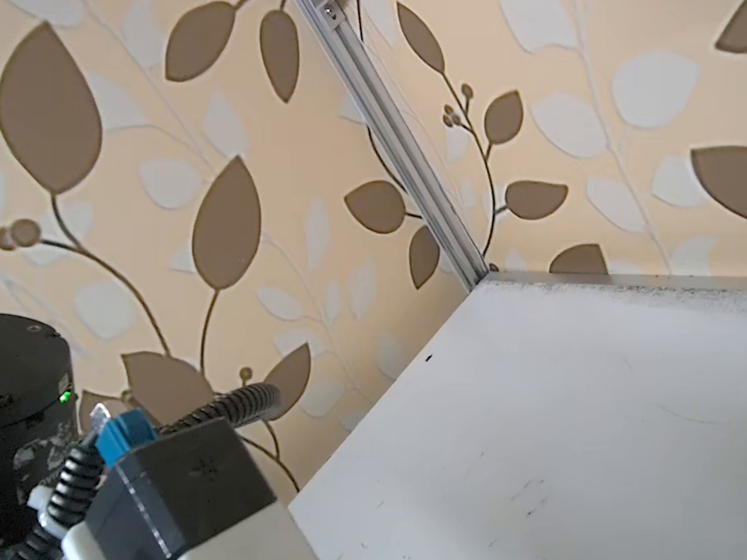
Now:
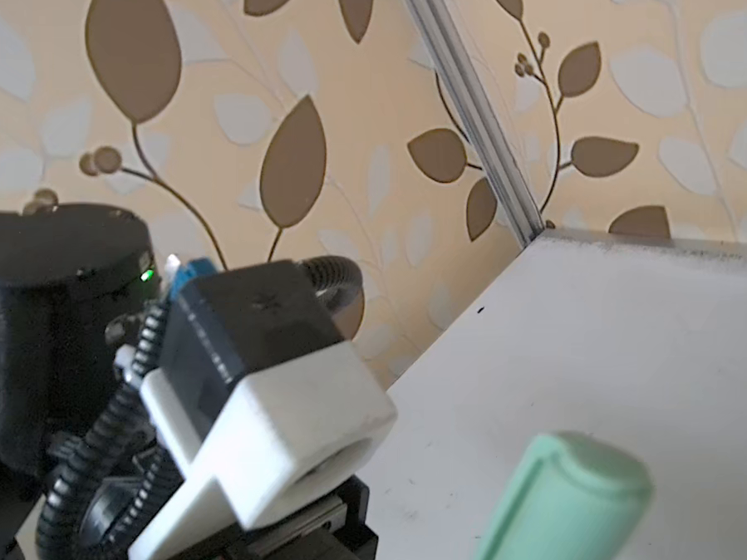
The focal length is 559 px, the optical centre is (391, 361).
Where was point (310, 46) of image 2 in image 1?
[237, 108]
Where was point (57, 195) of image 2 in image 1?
out of view
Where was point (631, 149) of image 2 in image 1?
[561, 191]
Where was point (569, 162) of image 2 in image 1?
[504, 206]
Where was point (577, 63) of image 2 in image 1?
[501, 111]
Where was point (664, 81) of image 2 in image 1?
[583, 125]
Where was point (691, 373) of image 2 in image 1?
[635, 411]
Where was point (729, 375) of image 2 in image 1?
[672, 411]
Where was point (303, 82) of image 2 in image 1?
[232, 144]
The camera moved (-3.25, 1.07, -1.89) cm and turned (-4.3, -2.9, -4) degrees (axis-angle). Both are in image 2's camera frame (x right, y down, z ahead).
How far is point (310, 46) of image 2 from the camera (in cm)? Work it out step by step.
In image 1: (237, 108)
Lens distortion: small, but non-square pixels can throw off triangulation
Depth by eye ≈ 68.6 cm
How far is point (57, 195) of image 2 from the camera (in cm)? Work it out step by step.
In image 1: out of view, so can't triangulate
Depth by eye ≈ 60.2 cm
